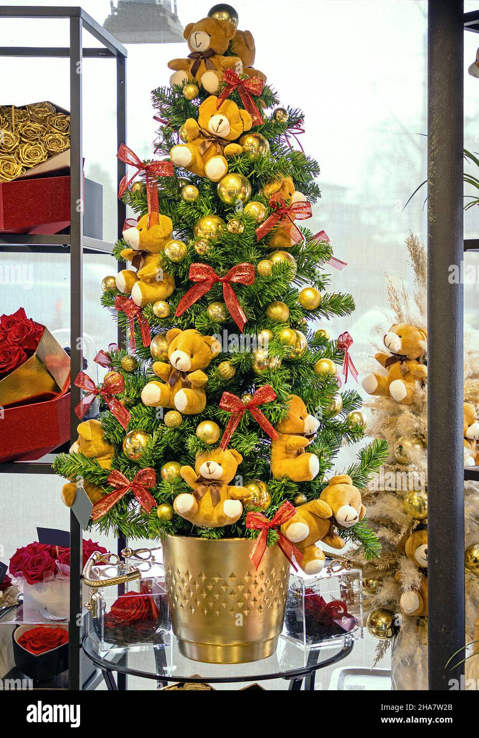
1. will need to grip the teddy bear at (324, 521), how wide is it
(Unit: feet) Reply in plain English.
The estimated width of the teddy bear at (324, 521) is 0.3 ft.
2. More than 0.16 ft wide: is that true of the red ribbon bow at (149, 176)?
Yep
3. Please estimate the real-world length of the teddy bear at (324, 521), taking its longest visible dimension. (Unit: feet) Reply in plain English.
At its longest, the teddy bear at (324, 521) measures roughly 0.6 ft.
